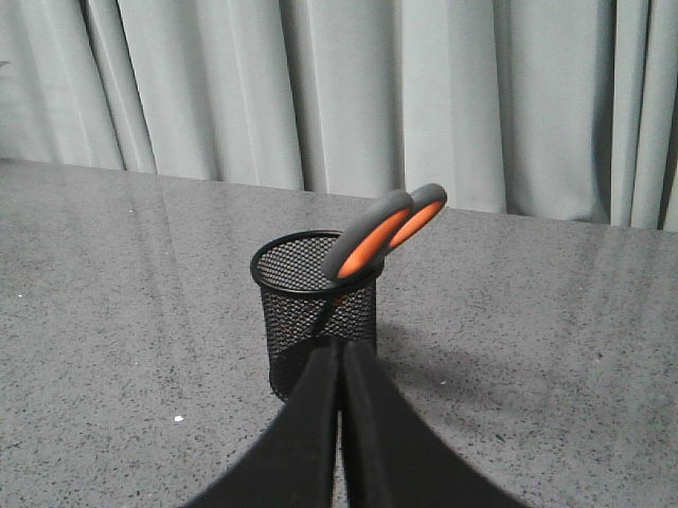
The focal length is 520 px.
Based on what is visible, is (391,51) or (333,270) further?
(391,51)

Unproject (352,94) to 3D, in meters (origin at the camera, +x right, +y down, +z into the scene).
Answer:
(0.012, -0.191, 0.668)

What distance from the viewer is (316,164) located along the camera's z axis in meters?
0.757

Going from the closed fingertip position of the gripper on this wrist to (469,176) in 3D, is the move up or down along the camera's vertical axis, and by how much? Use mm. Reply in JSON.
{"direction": "up", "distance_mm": 115}

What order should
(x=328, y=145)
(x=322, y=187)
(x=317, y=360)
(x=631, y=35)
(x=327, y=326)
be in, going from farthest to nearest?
(x=322, y=187) > (x=328, y=145) > (x=631, y=35) > (x=327, y=326) > (x=317, y=360)

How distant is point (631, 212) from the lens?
1.982ft

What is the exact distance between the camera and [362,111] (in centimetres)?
67.5

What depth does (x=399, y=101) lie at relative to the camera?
0.678m

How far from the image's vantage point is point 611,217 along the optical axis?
2.030ft

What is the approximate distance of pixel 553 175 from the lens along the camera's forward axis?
2.123 feet

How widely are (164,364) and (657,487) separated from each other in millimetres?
338

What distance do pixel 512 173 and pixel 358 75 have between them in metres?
0.231

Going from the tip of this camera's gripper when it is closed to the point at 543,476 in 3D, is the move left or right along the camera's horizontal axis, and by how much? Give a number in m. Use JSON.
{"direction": "right", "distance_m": 0.114}

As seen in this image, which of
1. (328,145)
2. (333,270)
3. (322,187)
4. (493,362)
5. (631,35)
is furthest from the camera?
(322,187)

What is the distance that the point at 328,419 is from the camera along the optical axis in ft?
0.269

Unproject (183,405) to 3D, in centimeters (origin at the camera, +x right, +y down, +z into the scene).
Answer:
(-11.2, 11.4, 36.6)

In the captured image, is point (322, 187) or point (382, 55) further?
point (322, 187)

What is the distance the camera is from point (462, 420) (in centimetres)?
34.1

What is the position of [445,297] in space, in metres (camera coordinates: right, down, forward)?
(0.094, 0.050, 0.476)

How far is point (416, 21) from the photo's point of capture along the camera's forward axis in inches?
23.67

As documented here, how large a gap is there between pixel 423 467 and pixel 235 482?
0.024m

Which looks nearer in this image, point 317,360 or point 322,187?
point 317,360

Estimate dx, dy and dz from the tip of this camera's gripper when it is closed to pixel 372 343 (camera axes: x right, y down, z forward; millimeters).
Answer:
(19, 36, 233)

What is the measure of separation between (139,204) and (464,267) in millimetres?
467

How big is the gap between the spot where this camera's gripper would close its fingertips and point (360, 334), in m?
0.216

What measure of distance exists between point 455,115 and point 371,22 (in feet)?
0.503

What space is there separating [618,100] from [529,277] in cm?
22.8
